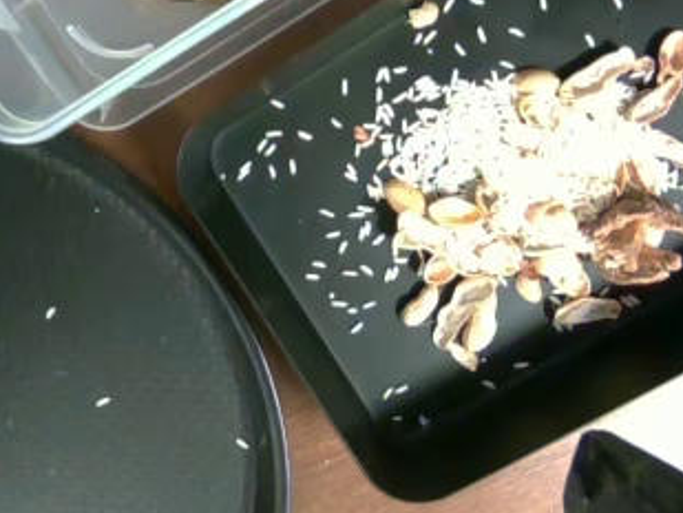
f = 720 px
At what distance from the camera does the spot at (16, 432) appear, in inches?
13.2 inches

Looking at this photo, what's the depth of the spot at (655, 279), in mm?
319 millimetres

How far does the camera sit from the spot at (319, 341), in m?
0.335 metres

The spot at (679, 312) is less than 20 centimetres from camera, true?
No

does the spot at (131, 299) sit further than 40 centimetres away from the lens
No

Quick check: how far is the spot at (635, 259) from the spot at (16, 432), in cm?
28.8 centimetres

